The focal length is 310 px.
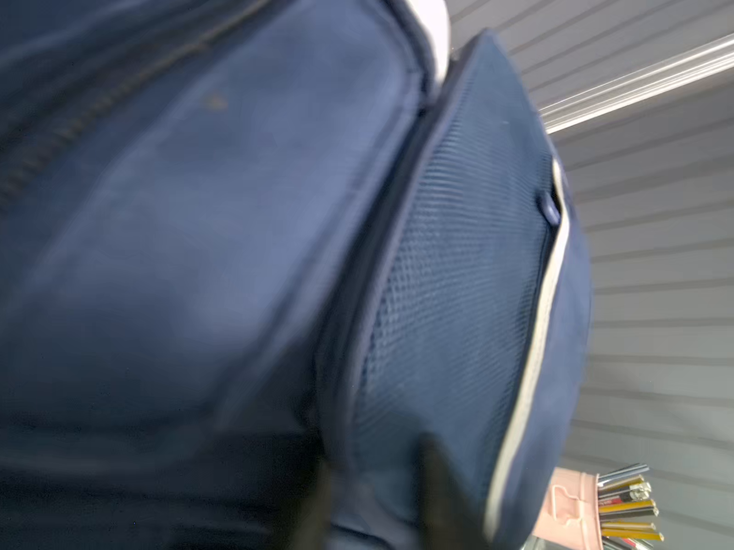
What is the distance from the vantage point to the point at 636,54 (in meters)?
0.480

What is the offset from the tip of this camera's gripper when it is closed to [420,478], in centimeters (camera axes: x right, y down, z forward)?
(1.1, -0.5, -2.0)

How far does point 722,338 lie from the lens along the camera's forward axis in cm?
44.6

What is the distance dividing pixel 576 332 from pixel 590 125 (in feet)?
1.872

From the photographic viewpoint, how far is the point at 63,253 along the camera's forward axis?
0.050 meters

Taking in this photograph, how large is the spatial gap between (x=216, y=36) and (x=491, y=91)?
101mm

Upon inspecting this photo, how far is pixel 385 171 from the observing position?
78mm

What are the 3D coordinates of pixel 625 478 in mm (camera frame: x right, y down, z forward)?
(327, 239, 380)

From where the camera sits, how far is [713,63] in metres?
0.466

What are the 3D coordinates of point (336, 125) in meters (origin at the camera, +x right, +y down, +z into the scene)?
(-0.007, -0.032, 0.070)

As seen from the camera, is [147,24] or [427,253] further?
[427,253]

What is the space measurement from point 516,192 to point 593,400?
0.578m

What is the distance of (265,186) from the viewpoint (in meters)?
0.061

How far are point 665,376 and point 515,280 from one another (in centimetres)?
55.6

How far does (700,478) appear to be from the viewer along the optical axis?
45.0 cm

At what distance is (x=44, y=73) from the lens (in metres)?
0.052

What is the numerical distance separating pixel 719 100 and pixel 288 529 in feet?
2.480

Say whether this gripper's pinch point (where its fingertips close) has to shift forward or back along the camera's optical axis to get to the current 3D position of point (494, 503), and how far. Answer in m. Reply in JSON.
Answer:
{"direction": "forward", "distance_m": 0.022}

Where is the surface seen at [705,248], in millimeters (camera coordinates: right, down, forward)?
(525, -39, 463)

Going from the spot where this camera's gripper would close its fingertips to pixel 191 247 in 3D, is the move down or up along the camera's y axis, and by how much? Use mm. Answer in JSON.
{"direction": "up", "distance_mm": 55}

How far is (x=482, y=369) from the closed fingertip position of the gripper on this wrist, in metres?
0.050

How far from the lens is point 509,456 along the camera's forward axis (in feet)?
0.402

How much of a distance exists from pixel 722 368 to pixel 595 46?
49.4 centimetres

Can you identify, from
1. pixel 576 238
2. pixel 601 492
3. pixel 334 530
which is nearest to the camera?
pixel 334 530

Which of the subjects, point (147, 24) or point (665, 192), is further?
point (665, 192)

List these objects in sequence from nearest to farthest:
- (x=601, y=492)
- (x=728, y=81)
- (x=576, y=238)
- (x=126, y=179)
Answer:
(x=126, y=179)
(x=576, y=238)
(x=601, y=492)
(x=728, y=81)

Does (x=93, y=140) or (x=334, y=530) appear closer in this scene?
(x=93, y=140)
